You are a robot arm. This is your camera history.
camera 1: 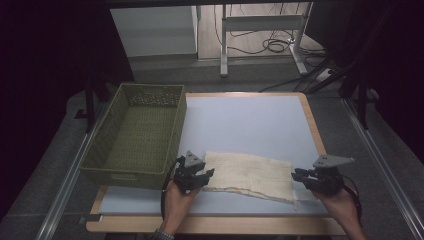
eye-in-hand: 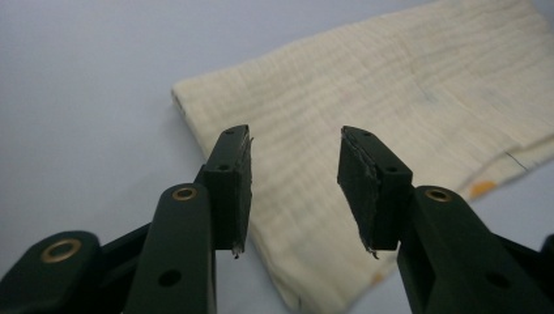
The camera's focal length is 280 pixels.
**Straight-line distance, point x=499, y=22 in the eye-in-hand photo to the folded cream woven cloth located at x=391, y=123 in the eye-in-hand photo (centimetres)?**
approx. 18.1 centimetres

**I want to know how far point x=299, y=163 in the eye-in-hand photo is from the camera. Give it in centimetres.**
approx. 16.1 centimetres

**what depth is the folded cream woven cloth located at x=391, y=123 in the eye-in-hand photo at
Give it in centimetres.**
approx. 18.3 centimetres

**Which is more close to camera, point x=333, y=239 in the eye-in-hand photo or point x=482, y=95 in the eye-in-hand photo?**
point x=333, y=239 in the eye-in-hand photo

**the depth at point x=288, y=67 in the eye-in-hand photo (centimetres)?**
approx. 19.9 centimetres

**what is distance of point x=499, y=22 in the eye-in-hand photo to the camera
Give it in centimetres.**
approx. 25.8 centimetres

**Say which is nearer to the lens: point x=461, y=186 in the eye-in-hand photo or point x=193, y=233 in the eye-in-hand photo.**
point x=193, y=233 in the eye-in-hand photo

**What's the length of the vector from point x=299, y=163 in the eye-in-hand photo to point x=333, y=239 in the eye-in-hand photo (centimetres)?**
approx. 4.4 centimetres

